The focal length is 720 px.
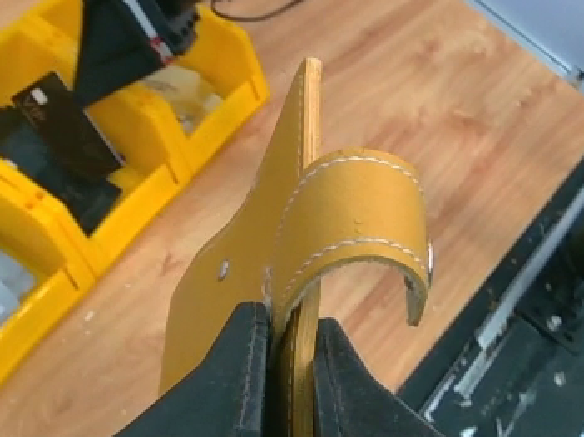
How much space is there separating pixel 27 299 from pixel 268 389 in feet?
1.35

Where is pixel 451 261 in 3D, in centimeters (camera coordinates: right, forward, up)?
(14.6, 65.6, -4.0)

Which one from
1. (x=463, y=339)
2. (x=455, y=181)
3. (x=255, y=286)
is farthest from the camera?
(x=455, y=181)

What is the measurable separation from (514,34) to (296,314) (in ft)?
2.88

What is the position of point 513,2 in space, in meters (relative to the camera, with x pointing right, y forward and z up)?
(0.286, 0.928, 0.279)

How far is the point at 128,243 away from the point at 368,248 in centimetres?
46.0

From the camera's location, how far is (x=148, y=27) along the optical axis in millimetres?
458

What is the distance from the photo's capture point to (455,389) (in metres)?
0.59

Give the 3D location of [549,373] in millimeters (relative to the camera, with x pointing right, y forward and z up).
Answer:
(224, 619, -135)

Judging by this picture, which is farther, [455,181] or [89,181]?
[455,181]

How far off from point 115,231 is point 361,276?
0.21 m

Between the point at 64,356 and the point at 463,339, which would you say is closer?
the point at 64,356

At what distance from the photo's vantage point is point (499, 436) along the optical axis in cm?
57.6

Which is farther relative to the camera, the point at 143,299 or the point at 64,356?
the point at 143,299

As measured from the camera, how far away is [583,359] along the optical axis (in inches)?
25.08

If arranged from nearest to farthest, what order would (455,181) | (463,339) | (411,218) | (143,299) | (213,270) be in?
(411,218), (213,270), (143,299), (463,339), (455,181)

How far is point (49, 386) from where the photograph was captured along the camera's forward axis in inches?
19.93

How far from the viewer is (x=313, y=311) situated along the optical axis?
12.0 cm

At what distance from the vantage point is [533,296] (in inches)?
25.90

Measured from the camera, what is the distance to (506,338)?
630mm

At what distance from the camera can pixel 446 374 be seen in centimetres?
59.5

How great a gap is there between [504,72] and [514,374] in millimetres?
364

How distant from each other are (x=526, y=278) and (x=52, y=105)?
1.449ft
